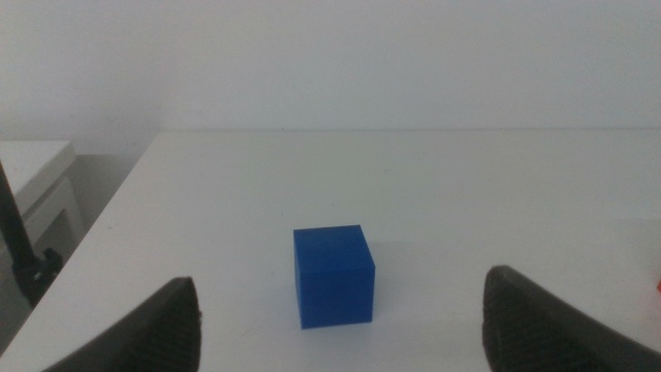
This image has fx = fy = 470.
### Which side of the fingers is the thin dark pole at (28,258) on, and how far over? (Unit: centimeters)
left by 27.6 centimeters

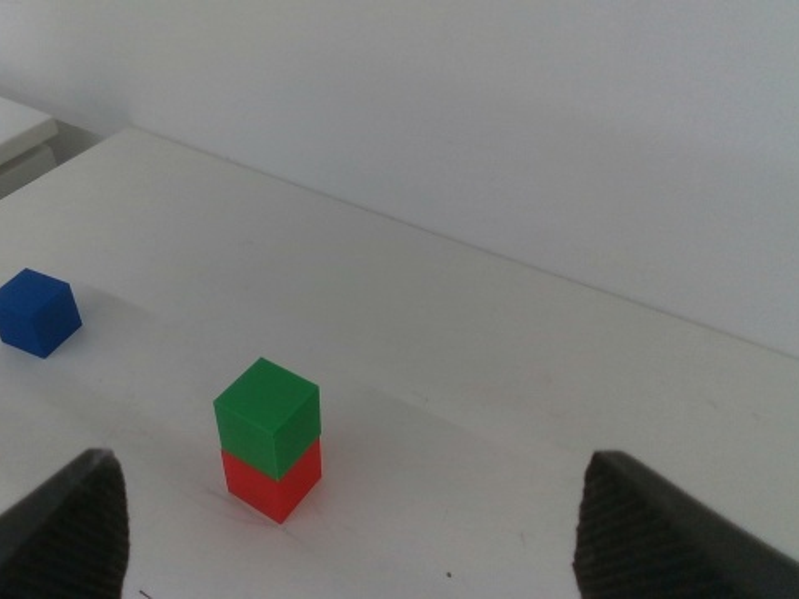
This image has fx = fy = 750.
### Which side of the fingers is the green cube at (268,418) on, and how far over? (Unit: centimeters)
left by 3.7 centimeters

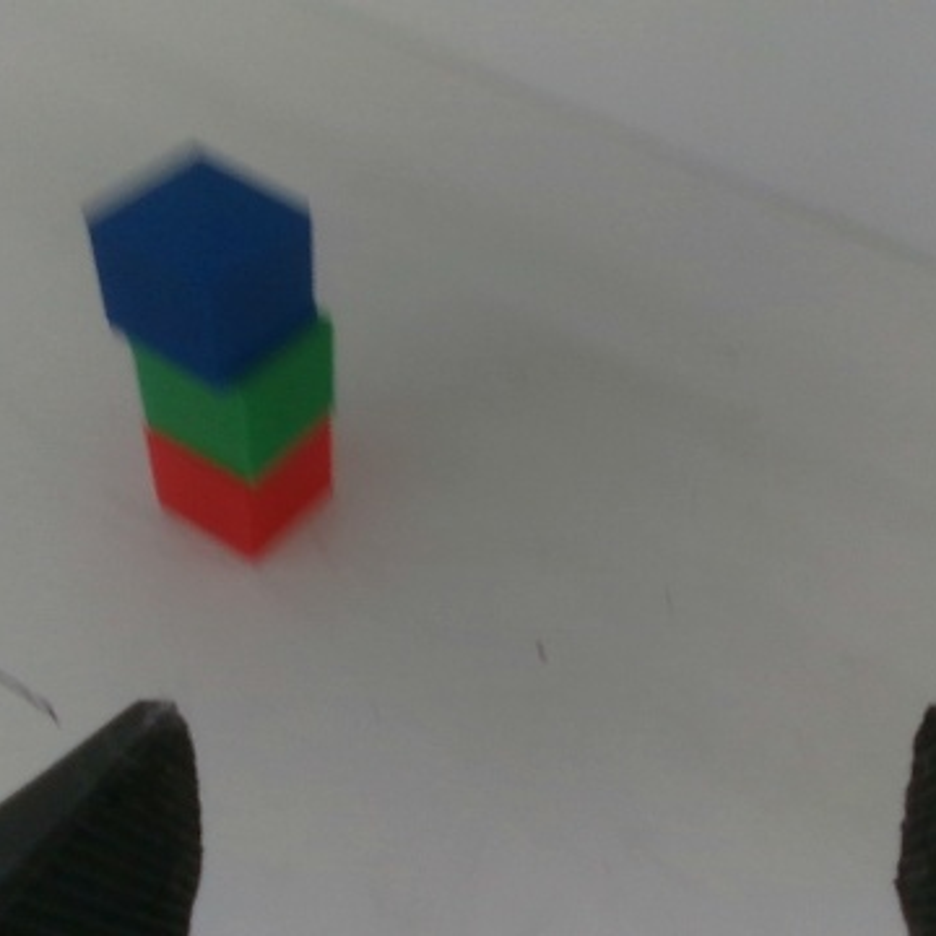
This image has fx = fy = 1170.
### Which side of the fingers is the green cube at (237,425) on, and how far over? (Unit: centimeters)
left by 9.7 centimeters

